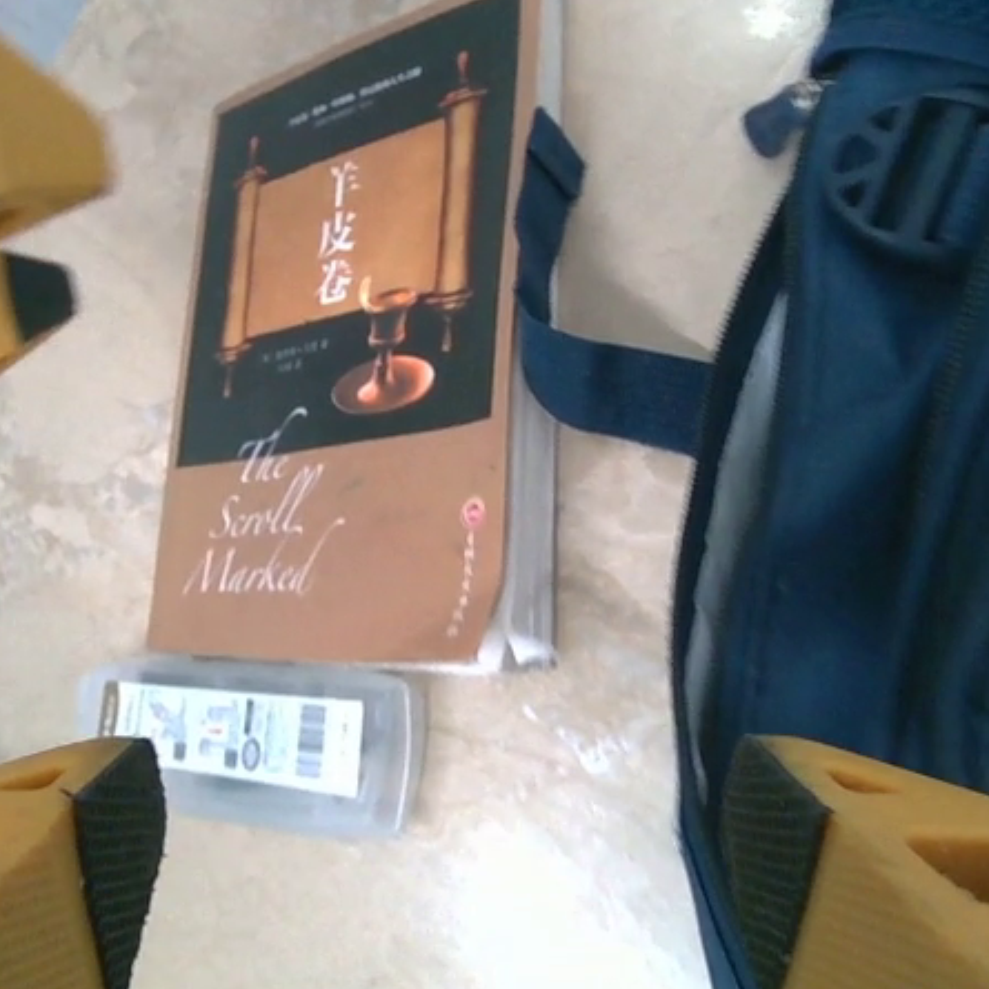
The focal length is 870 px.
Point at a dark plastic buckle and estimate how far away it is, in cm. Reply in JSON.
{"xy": [898, 172], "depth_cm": 16.5}
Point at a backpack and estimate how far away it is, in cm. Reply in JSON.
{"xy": [914, 578], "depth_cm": 14.7}
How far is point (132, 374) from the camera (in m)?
0.36
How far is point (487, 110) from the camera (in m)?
0.25
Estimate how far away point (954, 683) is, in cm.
13.5
